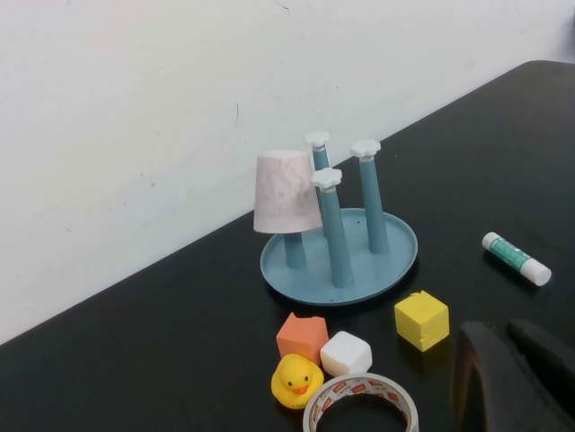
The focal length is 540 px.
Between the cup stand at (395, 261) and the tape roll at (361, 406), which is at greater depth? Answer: the cup stand
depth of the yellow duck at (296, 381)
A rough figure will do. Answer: approximately 47 cm
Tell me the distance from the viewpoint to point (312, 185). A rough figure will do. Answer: approximately 60 cm
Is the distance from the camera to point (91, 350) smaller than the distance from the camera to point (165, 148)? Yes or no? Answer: yes
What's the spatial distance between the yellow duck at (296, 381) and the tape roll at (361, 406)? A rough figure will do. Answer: approximately 6 cm
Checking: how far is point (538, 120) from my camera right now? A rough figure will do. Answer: approximately 91 cm
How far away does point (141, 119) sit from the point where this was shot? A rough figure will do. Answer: approximately 69 cm
